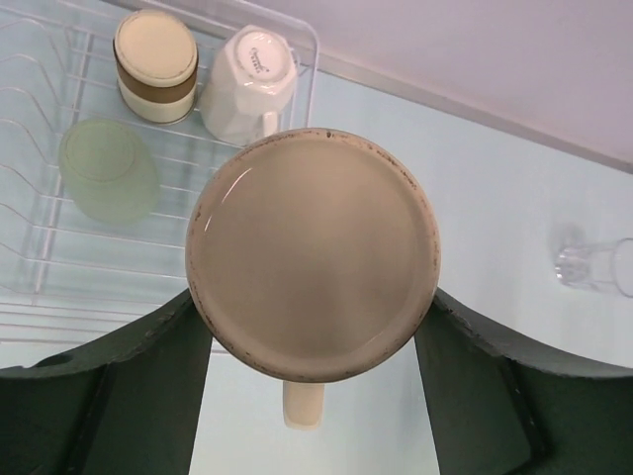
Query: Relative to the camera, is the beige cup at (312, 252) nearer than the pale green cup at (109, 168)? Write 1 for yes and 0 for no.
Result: 1
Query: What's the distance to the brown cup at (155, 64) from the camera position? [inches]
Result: approx. 12.6 inches
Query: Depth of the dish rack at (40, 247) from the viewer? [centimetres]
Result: approx. 36.7 centimetres
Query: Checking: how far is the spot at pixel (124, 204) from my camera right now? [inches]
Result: approx. 12.5 inches
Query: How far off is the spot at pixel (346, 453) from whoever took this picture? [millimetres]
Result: approx. 460 millimetres
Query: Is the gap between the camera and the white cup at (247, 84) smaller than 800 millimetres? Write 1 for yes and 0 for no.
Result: 1
